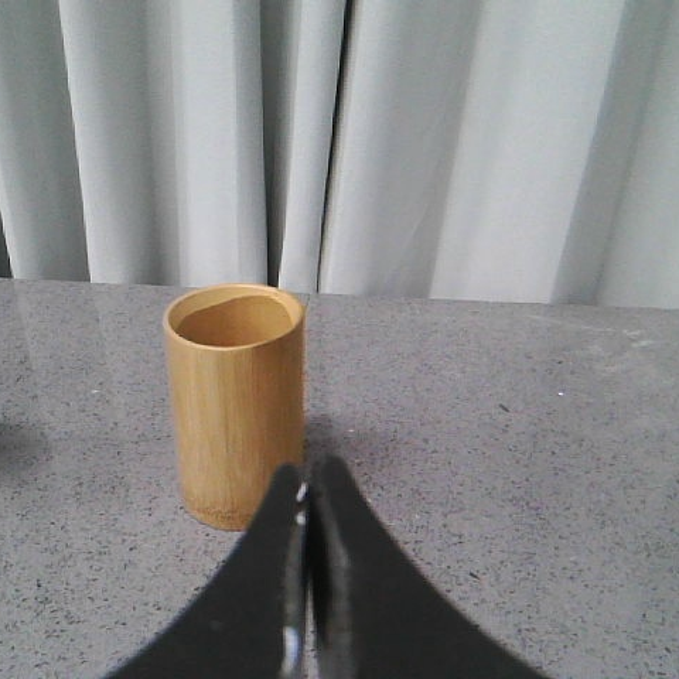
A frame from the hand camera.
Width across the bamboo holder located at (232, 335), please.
approximately 7.3cm
